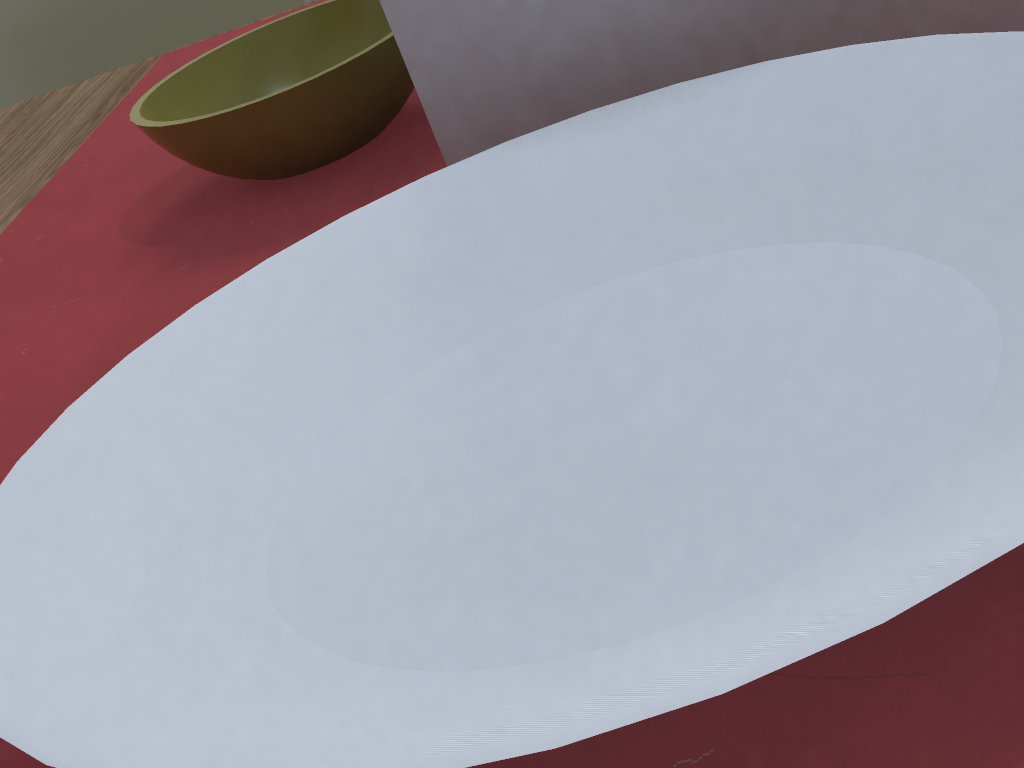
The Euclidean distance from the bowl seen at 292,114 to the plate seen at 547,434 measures 20.4 cm.
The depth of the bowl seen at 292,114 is 50.3 cm.
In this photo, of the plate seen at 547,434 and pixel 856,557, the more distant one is the plate seen at 547,434.
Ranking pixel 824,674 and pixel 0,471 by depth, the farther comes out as pixel 0,471.
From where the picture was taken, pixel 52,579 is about 31.3 cm away.
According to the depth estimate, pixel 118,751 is 24.8 cm from the camera.
